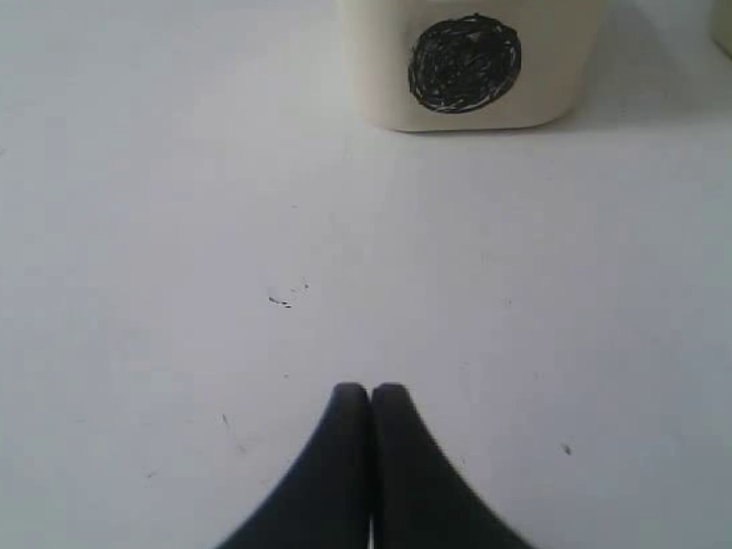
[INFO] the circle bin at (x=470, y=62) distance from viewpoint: 360 millimeters
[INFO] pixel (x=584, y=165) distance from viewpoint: 375 millimeters
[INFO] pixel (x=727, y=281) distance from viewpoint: 301 millimeters
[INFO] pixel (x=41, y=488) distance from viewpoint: 238 millimeters
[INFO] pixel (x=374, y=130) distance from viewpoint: 413 millimeters
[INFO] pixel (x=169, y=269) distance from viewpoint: 324 millimeters
